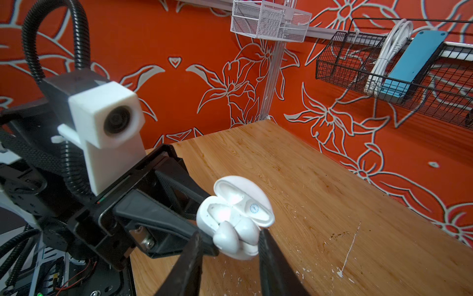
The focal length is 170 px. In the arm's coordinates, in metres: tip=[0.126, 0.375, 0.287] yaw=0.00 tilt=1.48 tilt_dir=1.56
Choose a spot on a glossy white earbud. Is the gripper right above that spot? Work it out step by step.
Glossy white earbud: at (225, 236)
Where the gripper would land: (228, 245)
Error right in the image: about -0.001 m
Error up in the image: about 0.004 m
Image right, in the arm's axes = (cos(yaw), sin(yaw)) = (cos(0.00), sin(0.00)) = (1.000, 0.000)
Image up, in the arm's axes = (-sin(yaw), cos(yaw)) = (0.000, 1.000)
Move = error right * image right + error up * image up = -0.001 * (1.000, 0.000) + 0.004 * (0.000, 1.000) = (-0.001, 0.004) m
New position = tip + move = (0.126, 0.375) + (-0.001, 0.004) = (0.125, 0.379) m
Distance to move = sqrt((-0.001)^2 + 0.004^2) = 0.004 m
Lined up (within 0.02 m)? 0.004 < 0.02, so yes
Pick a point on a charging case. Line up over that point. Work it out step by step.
Charging case: at (240, 201)
Where the gripper would land: (228, 245)
Error right in the image: about 0.009 m
Error up in the image: about 0.027 m
Image right, in the arm's axes = (cos(yaw), sin(yaw)) = (cos(0.00), sin(0.00)) = (1.000, 0.000)
Image up, in the arm's axes = (-sin(yaw), cos(yaw)) = (0.000, 1.000)
Move = error right * image right + error up * image up = 0.009 * (1.000, 0.000) + 0.027 * (0.000, 1.000) = (0.009, 0.027) m
New position = tip + move = (0.126, 0.375) + (0.009, 0.027) = (0.135, 0.402) m
Distance to move = sqrt(0.009^2 + 0.027^2) = 0.028 m
Lined up already (within 0.02 m)? 0.028 >= 0.02, so no
